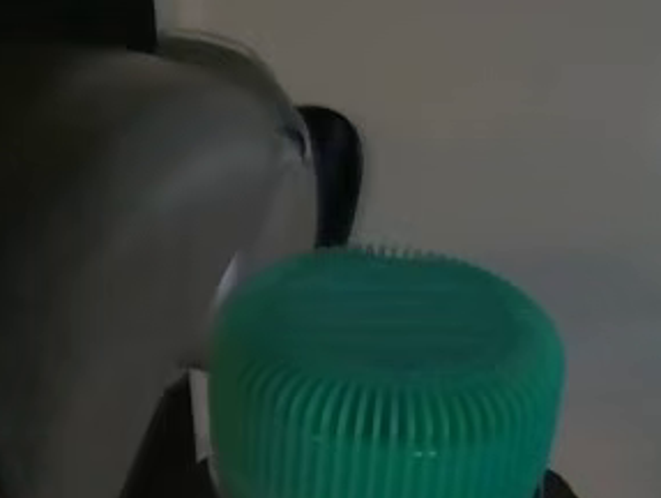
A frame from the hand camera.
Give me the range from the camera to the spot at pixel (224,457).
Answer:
approximately 74 millimeters
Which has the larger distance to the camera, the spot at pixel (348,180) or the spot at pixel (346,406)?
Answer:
the spot at pixel (348,180)
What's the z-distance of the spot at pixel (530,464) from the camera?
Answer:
approximately 72 millimeters
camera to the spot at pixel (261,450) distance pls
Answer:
approximately 70 millimeters
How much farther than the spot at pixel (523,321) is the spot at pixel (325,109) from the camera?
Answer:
approximately 561 millimeters
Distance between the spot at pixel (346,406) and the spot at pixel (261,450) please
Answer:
approximately 8 millimeters
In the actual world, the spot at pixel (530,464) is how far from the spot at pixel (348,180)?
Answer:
approximately 556 millimeters
